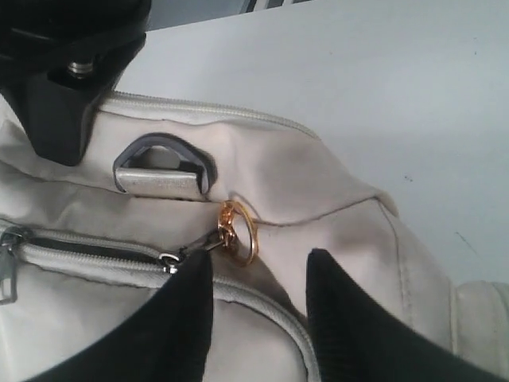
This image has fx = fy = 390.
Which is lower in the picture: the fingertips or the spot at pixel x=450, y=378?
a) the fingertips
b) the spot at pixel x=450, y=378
b) the spot at pixel x=450, y=378
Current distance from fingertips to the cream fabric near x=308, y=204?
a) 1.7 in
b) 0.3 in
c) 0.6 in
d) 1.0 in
a) 1.7 in
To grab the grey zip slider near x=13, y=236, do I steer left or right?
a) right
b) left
b) left
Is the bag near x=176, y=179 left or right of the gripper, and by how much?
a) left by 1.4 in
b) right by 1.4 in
a) left by 1.4 in
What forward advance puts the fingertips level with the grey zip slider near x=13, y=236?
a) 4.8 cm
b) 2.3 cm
a) 4.8 cm
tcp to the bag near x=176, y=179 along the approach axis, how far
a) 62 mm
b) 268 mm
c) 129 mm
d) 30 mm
a) 62 mm
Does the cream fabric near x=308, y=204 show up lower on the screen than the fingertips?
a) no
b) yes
a) no
